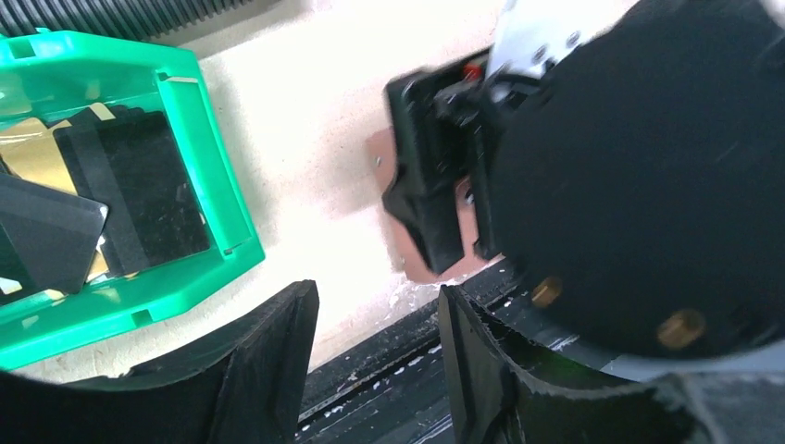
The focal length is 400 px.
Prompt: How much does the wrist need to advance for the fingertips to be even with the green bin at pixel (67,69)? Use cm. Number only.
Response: 7.6

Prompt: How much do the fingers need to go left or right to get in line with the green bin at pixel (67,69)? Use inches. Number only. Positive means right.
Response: -5.1

